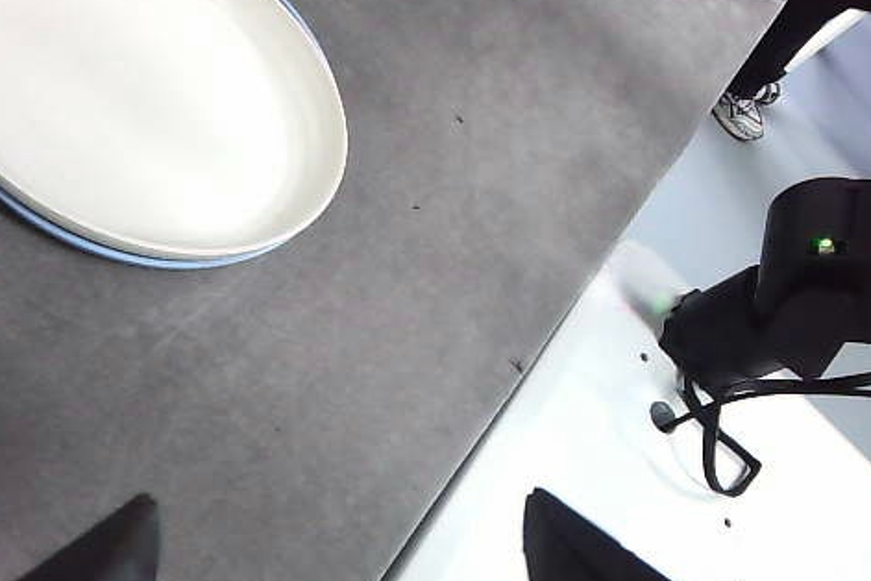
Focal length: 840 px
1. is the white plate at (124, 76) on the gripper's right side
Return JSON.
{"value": false}
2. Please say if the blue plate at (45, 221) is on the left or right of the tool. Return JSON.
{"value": "left"}
